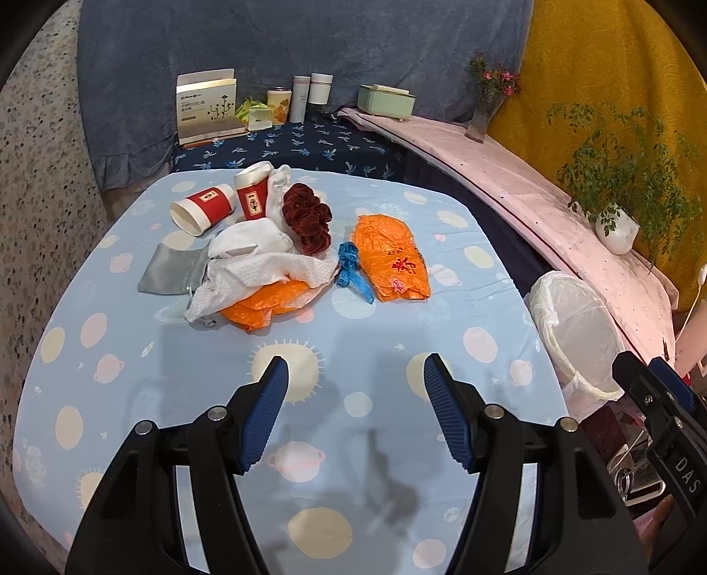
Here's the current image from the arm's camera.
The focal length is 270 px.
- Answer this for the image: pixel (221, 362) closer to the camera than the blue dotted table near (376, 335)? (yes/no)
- yes
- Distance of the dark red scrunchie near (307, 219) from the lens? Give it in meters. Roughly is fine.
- Approximately 0.27 meters.
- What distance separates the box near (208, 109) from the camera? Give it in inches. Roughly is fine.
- Estimated at 26 inches.
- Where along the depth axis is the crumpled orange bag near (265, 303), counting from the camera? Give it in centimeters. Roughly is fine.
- It's roughly 24 centimeters from the lens.
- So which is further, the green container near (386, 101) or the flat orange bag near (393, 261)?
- Probably the green container.
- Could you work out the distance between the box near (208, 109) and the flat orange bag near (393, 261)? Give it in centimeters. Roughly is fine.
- That's roughly 83 centimeters.
